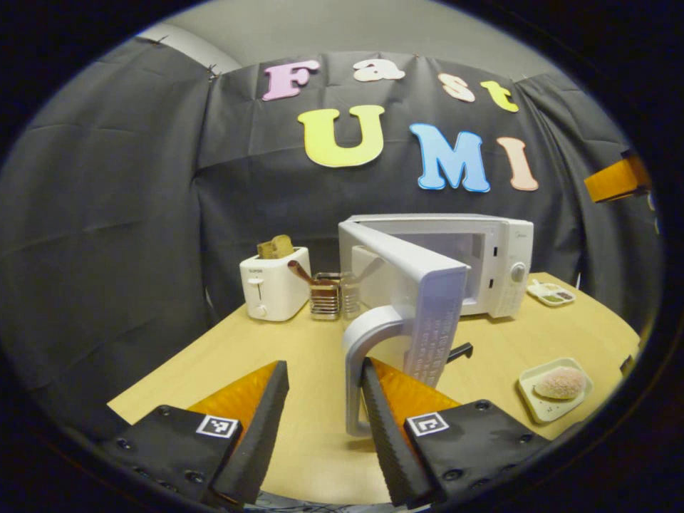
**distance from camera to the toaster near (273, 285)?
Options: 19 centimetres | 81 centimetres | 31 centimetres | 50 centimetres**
50 centimetres

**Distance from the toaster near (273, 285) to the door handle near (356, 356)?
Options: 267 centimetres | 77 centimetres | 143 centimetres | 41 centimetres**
41 centimetres

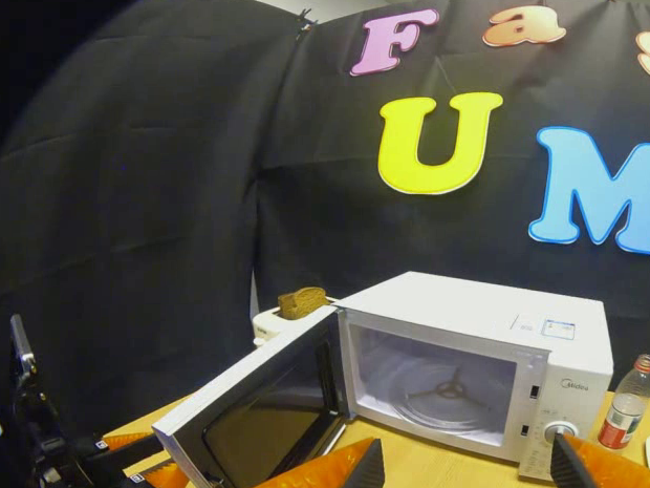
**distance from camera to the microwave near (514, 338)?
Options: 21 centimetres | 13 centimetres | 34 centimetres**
34 centimetres

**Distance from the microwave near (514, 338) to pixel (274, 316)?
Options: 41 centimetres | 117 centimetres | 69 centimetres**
41 centimetres

